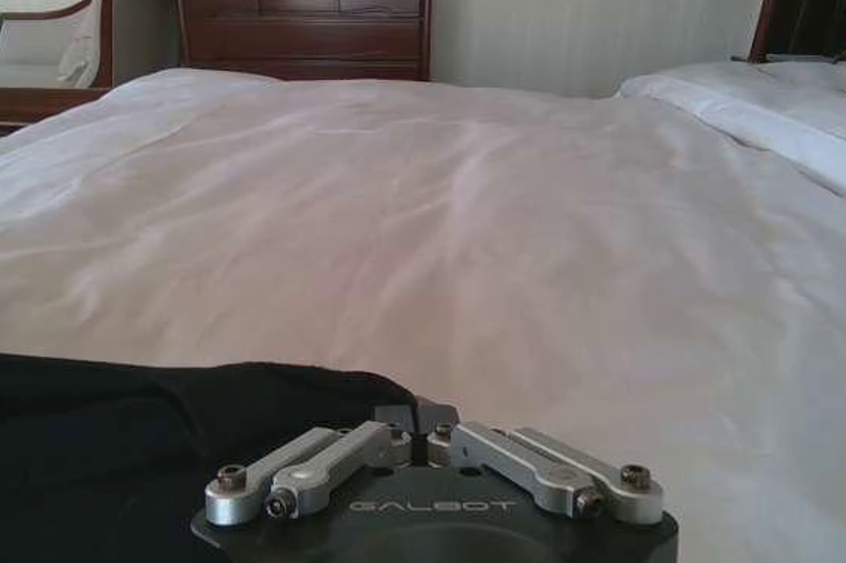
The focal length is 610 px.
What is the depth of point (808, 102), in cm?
77.0
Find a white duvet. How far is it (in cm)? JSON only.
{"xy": [606, 276], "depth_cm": 44.5}
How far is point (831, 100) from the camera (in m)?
0.748
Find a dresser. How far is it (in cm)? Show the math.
Position in the image: (291, 19)
Edge pixels: (180, 19), (429, 19)
Apparent span = 429 - 180 = 249 px
Actual span ≈ 109.0 cm
Depth = focal length × actual span / apparent span = 610 × 109.0 / 249 = 267.0 cm
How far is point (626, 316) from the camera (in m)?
0.399
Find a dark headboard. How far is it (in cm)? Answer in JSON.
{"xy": [805, 19], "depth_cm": 265.9}
